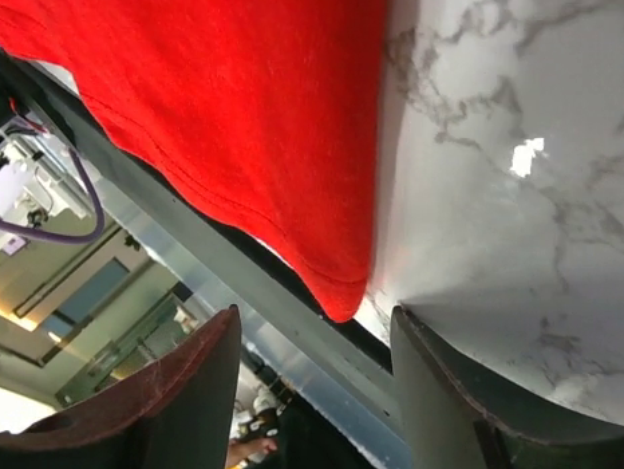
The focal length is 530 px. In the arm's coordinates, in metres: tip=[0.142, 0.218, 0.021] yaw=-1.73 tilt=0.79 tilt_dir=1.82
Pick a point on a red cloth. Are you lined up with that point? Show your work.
Red cloth: at (220, 44)
Spot straight below the gripper: (331, 303)
Offset right in the image ≈ -0.029 m
Offset up in the image ≈ 0.076 m
Image right, in the arm's axes = (cos(yaw), sin(yaw)) = (cos(-1.73), sin(-1.73)) = (-0.159, -0.987)
Image up, in the arm's axes = (-sin(yaw), cos(yaw)) = (0.987, -0.159)
Move = offset right × image right + offset up × image up = -0.029 × (-0.159, -0.987) + 0.076 × (0.987, -0.159) = (0.080, 0.017) m
New position = tip + move = (0.142, 0.218) + (0.080, 0.017) = (0.222, 0.235) m
Distance to move = √(0.080² + 0.017²) = 0.082 m
Lined up (within 0.02 m)? 0.082 ≥ 0.02, so no
